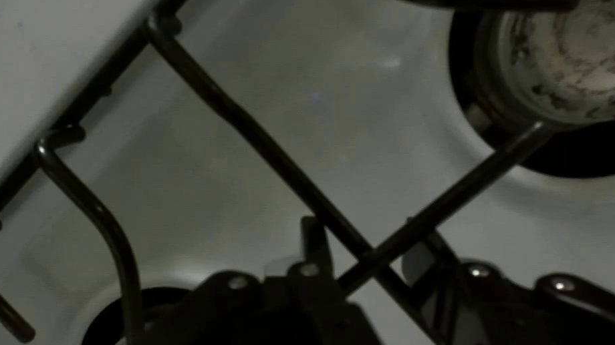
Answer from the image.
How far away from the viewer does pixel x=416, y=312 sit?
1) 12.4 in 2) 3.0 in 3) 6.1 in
3) 6.1 in
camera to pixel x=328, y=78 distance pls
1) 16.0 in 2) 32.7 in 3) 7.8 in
3) 7.8 in
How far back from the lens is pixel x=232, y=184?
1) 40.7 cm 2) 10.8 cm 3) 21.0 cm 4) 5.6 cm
3) 21.0 cm
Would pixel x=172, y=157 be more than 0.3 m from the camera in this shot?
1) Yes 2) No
2) No
